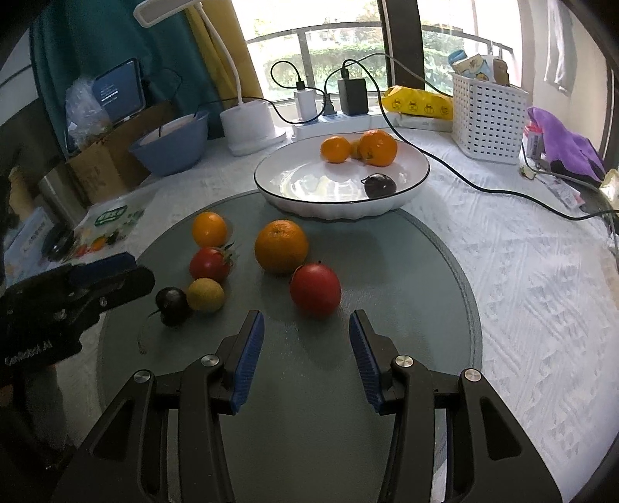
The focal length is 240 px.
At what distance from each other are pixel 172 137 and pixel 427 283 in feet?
1.262

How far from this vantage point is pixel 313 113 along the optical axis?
1.143 ft

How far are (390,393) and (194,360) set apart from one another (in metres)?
0.126

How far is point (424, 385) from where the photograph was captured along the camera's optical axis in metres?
0.061

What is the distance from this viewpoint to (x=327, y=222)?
205 millimetres

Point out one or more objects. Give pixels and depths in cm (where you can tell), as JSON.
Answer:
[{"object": "large orange", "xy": [281, 246], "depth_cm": 15.6}, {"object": "red tomato", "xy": [315, 290], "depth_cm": 13.2}, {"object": "round grey-green glass turntable", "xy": [426, 271]}, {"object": "green stem", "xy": [228, 255], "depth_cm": 17.3}, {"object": "smaller orange", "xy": [209, 229], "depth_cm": 19.1}, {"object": "white textured cloth", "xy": [522, 271]}]

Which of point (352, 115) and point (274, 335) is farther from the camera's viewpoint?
point (352, 115)

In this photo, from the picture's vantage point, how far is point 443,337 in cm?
11.8

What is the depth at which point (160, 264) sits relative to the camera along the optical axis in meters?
0.207

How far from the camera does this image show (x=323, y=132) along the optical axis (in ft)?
1.159

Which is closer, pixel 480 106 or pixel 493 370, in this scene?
pixel 493 370

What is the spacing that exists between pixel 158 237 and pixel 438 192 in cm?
31.1

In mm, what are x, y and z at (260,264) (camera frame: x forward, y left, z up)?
(169, 33, -8)

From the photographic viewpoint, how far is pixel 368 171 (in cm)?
24.5

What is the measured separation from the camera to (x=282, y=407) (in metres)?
0.109

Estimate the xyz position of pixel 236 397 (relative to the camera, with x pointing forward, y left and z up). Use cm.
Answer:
(6.4, 2.2, -4.6)

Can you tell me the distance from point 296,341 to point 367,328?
5.4 cm

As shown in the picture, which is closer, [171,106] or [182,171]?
[182,171]
